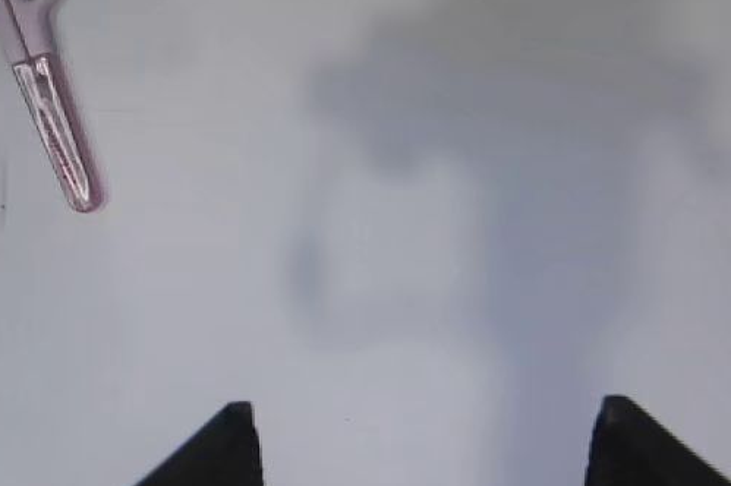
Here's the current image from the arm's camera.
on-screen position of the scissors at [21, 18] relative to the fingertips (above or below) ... above
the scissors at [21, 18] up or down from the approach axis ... up
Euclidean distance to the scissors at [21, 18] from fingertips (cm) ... 29.1
